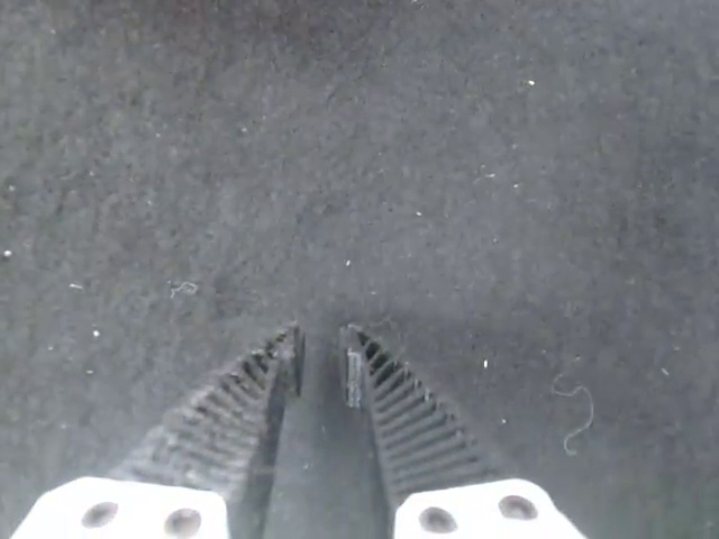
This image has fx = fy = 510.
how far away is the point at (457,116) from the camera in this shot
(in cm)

approx. 14.2 centimeters

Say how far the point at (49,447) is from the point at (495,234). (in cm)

approx. 13.1 centimeters

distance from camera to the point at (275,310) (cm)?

approx. 13.7 centimeters

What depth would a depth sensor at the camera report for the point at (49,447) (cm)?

approx. 13.4 centimeters

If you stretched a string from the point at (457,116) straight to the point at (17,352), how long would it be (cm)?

approx. 13.4 centimeters

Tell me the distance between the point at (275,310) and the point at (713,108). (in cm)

approx. 13.6 centimeters

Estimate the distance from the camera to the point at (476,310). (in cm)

approx. 13.8 centimeters

